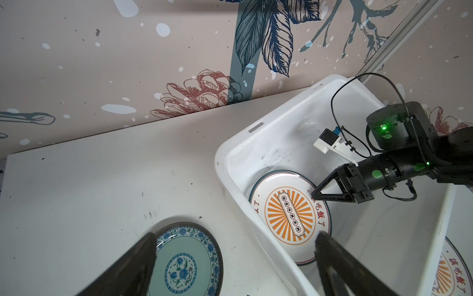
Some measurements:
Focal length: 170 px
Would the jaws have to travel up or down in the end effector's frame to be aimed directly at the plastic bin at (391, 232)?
down

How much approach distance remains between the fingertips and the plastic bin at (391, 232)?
150 millimeters

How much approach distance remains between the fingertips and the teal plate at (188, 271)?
109 millimeters

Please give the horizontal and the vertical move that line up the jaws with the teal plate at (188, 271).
82 millimeters to the left / 234 millimeters down

